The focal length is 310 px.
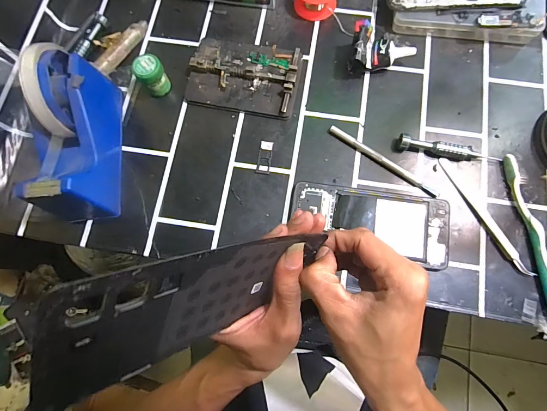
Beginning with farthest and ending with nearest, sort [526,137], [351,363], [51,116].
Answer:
[526,137], [51,116], [351,363]

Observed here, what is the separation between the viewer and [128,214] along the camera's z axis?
35.4cm

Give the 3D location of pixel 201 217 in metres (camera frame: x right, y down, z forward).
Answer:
(-0.078, 0.013, 0.347)

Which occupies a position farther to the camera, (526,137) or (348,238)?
(526,137)

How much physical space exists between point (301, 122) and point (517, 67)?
272mm

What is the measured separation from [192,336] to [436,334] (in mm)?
520

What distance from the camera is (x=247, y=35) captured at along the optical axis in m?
0.398

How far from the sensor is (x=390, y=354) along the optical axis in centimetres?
19.1

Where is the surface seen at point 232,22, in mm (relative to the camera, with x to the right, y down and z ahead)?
(-52, -236, 409)

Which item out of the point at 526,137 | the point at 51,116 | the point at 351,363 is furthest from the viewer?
the point at 526,137

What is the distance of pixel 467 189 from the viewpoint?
1.105 feet

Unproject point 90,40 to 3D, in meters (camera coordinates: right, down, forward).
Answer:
(-0.225, -0.204, 0.399)

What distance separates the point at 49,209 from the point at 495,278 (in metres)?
0.461

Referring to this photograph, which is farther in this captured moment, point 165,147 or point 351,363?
point 165,147

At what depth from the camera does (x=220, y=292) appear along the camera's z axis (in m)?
0.184

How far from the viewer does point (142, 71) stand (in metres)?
0.349

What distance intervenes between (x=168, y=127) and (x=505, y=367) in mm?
1250

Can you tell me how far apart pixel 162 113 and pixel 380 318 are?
0.330m

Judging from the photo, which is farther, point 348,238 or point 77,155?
point 77,155

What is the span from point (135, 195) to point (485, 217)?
38.3 cm

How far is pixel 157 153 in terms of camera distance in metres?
0.367

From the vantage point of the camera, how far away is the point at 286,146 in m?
0.362

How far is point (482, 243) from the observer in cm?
32.2
